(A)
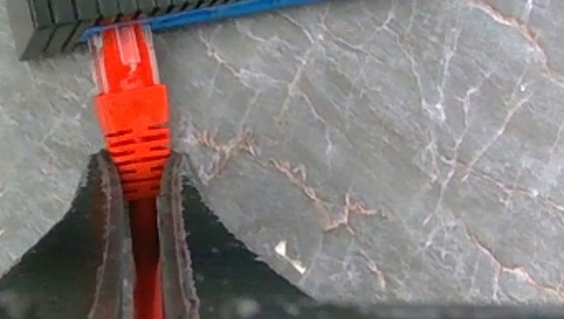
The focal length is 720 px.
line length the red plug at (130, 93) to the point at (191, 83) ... 2.5 cm
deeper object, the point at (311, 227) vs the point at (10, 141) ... the point at (311, 227)
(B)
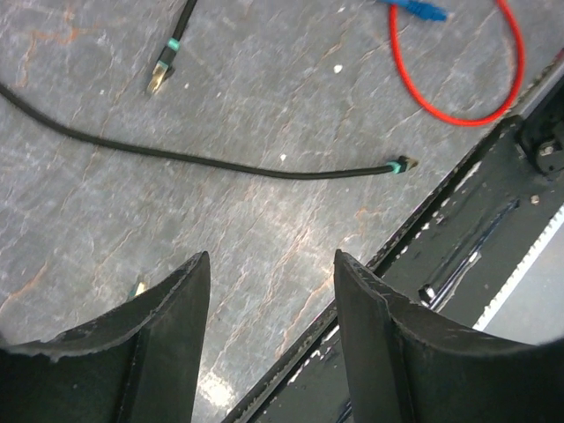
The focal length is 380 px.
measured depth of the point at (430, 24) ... 38.0 cm
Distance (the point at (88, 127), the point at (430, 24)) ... 33.1 cm
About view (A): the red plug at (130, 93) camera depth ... 13.8 cm
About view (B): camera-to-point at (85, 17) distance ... 28.0 cm
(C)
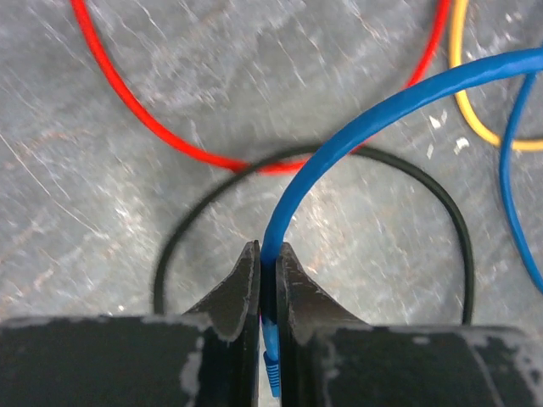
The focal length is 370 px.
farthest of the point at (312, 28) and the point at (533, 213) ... the point at (533, 213)
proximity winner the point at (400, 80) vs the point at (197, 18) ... the point at (197, 18)
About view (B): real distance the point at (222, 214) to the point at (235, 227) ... 1.5 cm
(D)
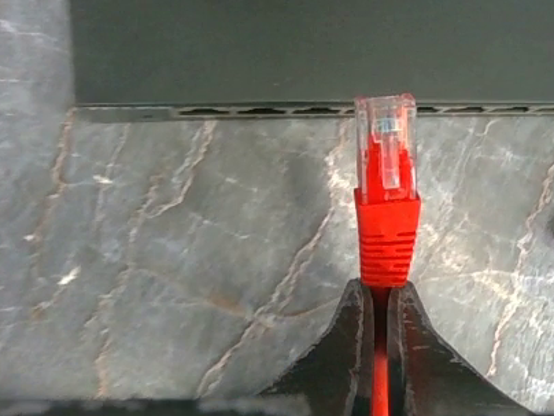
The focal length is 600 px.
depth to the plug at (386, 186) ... 11.9 cm
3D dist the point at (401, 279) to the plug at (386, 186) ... 2.5 cm
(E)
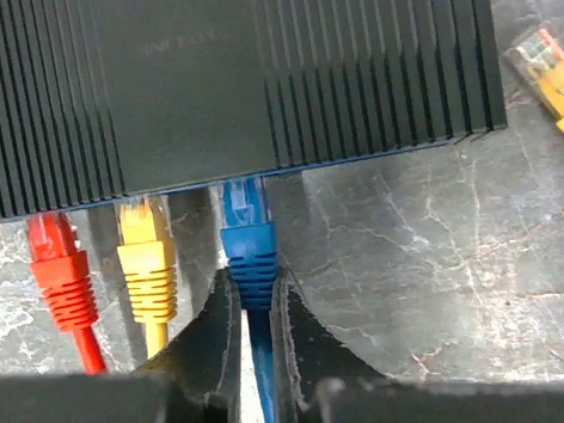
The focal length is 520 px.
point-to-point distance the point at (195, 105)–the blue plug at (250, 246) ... 3.7 cm
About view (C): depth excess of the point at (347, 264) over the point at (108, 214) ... 4.2 cm
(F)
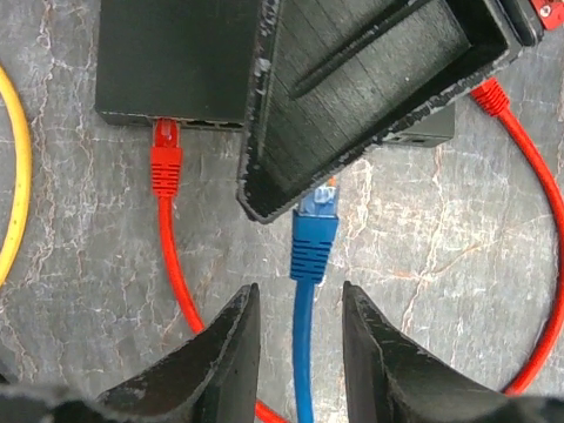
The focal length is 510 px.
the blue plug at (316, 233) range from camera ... 15.3 cm
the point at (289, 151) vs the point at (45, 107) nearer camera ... the point at (289, 151)
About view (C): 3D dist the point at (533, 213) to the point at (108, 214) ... 28.1 cm
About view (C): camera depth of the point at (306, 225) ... 22.1 cm
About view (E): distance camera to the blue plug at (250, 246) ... 12.9 cm
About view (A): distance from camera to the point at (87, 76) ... 15.1 cm
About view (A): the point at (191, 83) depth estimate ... 16.1 cm
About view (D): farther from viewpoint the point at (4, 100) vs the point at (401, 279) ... the point at (4, 100)
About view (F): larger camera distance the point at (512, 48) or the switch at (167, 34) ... the switch at (167, 34)
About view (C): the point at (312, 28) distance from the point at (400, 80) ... 6.0 cm
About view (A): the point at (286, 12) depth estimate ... 17.1 cm
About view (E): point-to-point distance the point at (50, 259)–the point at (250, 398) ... 7.3 cm
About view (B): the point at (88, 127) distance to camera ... 28.0 cm
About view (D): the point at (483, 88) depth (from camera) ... 15.5 cm
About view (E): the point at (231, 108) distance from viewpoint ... 11.6 cm
